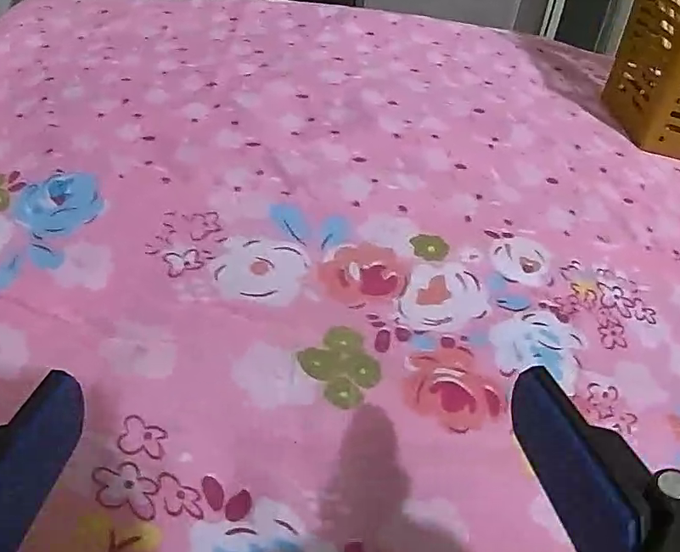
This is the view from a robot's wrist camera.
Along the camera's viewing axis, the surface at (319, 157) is 247 millimetres out.
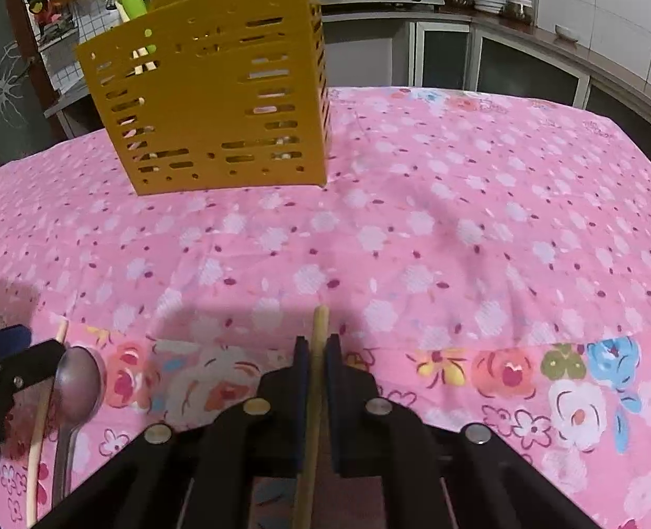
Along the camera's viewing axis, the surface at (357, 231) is 170 millimetres out.
